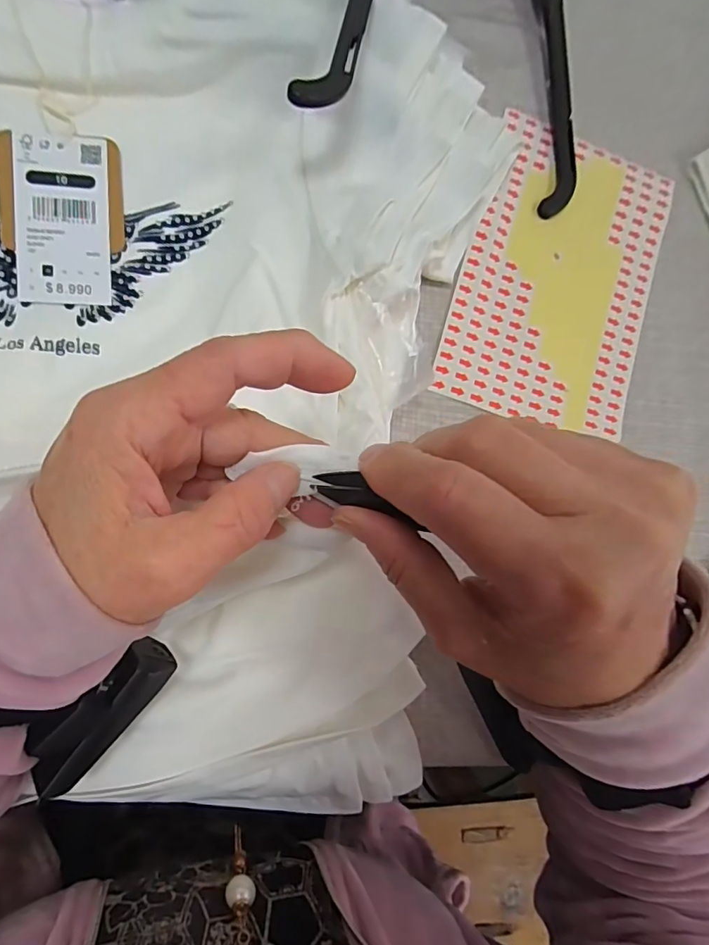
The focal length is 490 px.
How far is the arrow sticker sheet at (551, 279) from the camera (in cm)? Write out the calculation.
Edges: (587, 143), (514, 416)
Real span ≈ 17.9 cm
Span in pixels = √((587 - 514)² + (416 - 143)²) = 283 px
Depth = focal length · real span / span in pixels = 490 · 17.9 / 283 = 31.0 cm
